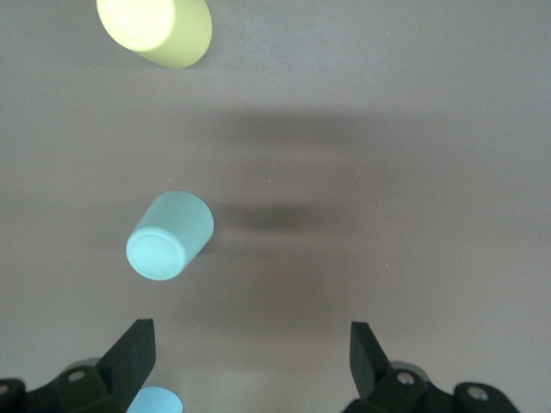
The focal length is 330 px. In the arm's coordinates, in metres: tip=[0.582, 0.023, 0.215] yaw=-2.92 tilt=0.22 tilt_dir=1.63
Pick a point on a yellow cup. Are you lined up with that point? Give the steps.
Yellow cup: pixel (169, 32)
Spot straight below the gripper: (272, 197)
Gap right in the picture ≈ -0.070 m
Gap up in the picture ≈ 0.154 m
Picture right, in the arm's axes = (cos(yaw), sin(yaw)) = (cos(-2.92), sin(-2.92)) = (-0.976, -0.220)
Picture up, in the arm's axes = (-sin(yaw), cos(yaw)) = (0.220, -0.976)
Move = gap right × picture right + gap up × picture up = -0.070 × (-0.976, -0.220) + 0.154 × (0.220, -0.976) = (0.102, -0.135) m
Goal = tip + move = (0.582, 0.023) + (0.102, -0.135) = (0.684, -0.112) m
Length of the move = √(0.102² + (-0.135)²) = 0.169 m
Lined up (within 0.02 m)? 0.169 ≥ 0.02, so no
